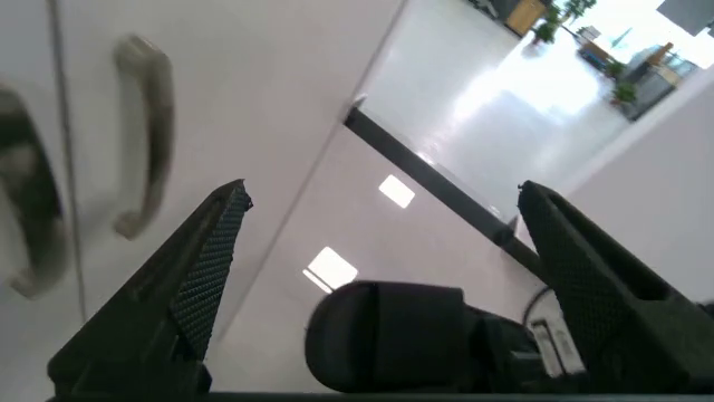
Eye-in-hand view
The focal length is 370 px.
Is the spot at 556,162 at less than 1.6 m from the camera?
No
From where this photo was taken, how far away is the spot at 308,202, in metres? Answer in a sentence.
The estimated depth of the spot at 308,202 from the camera is 1.27 m.
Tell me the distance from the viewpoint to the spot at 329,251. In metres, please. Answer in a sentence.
From the lens, the spot at 329,251 is about 1.18 m away.
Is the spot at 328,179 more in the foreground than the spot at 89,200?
No
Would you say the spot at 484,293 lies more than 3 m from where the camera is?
No
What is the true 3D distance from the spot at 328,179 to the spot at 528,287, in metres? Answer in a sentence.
The straight-line distance between the spot at 328,179 and the spot at 528,287 is 0.95 m.
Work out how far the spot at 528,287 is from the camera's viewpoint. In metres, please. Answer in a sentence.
The estimated depth of the spot at 528,287 from the camera is 1.51 m.
